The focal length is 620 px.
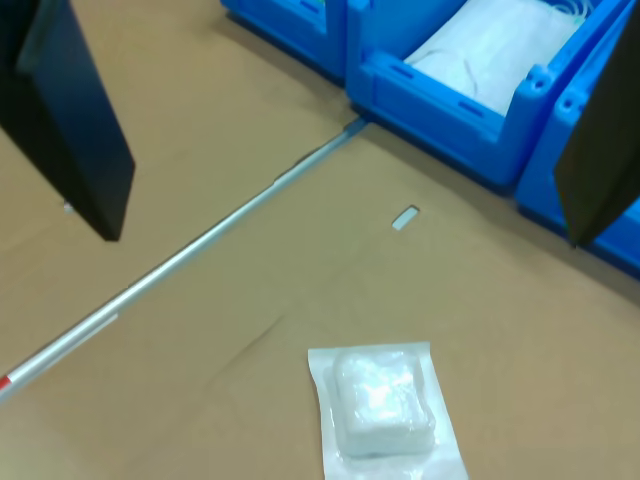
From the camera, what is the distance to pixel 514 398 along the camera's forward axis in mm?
359

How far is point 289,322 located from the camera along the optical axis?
0.376m

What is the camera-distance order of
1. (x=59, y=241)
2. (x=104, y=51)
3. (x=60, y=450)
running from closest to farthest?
(x=60, y=450) → (x=59, y=241) → (x=104, y=51)

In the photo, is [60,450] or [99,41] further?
[99,41]

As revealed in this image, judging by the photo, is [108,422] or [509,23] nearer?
[108,422]

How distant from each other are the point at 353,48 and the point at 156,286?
0.219 m

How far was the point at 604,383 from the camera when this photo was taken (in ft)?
1.211

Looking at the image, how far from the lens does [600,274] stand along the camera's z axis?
1.378 ft

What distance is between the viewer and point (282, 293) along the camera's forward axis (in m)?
0.389

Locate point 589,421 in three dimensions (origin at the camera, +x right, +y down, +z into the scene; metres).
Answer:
(0.151, 0.104, 0.353)

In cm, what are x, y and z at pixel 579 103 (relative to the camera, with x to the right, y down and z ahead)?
(14.8, -7.8, 36.1)

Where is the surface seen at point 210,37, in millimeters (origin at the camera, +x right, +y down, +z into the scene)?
(-99, -179, 551)

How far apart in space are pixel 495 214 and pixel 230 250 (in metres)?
0.192

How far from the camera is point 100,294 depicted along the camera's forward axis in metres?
0.377

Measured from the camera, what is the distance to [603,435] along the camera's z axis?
34.9 centimetres

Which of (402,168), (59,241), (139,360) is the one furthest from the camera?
(402,168)

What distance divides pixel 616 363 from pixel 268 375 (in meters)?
0.211

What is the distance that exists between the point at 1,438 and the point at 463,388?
250mm

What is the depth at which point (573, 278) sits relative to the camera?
0.417 m

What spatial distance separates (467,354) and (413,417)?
2.91 inches

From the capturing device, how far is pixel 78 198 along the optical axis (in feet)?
0.341

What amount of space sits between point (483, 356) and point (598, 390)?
68 mm

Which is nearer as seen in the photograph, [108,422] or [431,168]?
[108,422]
